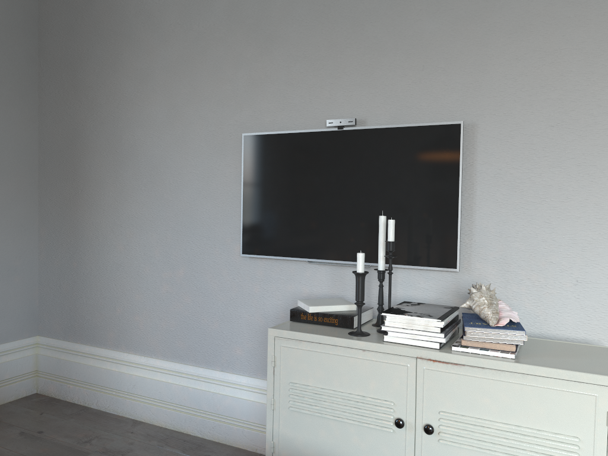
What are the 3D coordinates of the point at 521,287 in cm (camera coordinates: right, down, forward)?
(85, 24, 206)

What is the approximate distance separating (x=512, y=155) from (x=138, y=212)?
1.99 meters

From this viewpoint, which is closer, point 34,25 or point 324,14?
point 324,14

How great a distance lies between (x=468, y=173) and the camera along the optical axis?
2146 millimetres

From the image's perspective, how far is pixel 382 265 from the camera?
206 centimetres

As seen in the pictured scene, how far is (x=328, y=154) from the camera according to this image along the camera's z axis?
239 cm

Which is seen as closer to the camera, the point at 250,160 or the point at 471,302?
the point at 471,302

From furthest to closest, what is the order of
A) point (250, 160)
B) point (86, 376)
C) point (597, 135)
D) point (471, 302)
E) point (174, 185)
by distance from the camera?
1. point (86, 376)
2. point (174, 185)
3. point (250, 160)
4. point (597, 135)
5. point (471, 302)

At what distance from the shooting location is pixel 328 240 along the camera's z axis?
2398 millimetres

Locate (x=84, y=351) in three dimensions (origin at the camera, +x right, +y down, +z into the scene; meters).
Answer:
(-1.32, 0.76, 3.17)

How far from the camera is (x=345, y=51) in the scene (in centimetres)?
238

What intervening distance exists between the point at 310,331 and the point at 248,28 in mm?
1548

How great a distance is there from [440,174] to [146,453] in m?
1.92

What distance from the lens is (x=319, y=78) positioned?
244cm

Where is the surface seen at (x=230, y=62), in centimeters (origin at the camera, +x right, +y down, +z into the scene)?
(-37, -82, 267)

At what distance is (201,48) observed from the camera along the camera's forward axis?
9.02 ft

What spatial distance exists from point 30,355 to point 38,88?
1692mm

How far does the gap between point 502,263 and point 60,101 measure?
2731mm

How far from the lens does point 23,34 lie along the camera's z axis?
3.25 m

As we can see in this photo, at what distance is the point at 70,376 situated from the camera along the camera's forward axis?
3208 millimetres

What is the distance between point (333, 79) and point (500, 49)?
2.37 feet

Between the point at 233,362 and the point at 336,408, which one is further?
the point at 233,362

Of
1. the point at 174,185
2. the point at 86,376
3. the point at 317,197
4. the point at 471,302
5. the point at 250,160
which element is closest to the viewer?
the point at 471,302
